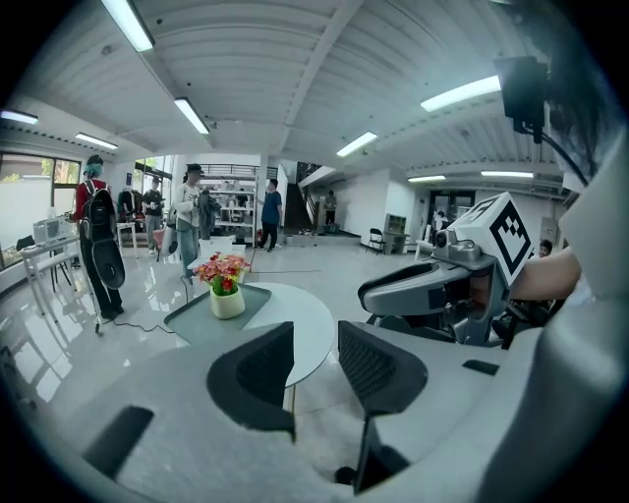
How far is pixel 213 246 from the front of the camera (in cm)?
146.8

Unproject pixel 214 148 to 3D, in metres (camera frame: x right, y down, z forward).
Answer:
(-2.821, -2.852, 3.211)

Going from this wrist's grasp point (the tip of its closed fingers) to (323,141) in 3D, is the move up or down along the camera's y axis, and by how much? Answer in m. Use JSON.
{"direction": "up", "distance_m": 2.808}

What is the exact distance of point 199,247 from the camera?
1.52 metres

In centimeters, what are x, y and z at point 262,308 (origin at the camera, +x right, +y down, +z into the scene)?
(-18.3, 20.6, 48.2)

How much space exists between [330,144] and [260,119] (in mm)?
1856

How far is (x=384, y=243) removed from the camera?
4.43m

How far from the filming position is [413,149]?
2.85 metres

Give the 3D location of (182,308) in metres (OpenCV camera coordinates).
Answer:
(-0.442, 0.196, 0.377)

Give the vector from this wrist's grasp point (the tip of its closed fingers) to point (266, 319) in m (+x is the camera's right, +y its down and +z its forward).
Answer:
(-0.160, 0.166, 0.320)

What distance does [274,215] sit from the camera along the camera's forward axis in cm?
334.4

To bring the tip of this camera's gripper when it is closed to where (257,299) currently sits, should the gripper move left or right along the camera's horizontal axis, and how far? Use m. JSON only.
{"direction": "left", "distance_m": 0.229}

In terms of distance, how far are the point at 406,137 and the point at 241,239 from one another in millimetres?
4524

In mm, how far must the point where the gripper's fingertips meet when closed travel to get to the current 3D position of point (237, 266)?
378

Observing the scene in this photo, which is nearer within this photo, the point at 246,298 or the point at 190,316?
the point at 190,316

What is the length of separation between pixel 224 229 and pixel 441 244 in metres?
4.51

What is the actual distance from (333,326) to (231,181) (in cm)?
442.8

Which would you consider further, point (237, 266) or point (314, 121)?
point (314, 121)

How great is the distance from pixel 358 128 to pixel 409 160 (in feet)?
6.65

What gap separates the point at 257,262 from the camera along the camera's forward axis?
9.147 feet

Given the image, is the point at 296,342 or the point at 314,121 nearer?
the point at 296,342

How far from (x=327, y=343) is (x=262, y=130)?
4.01 metres

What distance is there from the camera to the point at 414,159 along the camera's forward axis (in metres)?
3.33

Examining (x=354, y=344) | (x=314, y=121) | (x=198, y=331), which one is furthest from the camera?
(x=314, y=121)

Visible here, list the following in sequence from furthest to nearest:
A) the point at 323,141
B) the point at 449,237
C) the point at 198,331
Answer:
the point at 323,141 > the point at 198,331 > the point at 449,237

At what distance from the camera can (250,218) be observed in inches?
150.00

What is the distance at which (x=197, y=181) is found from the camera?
54.85 inches
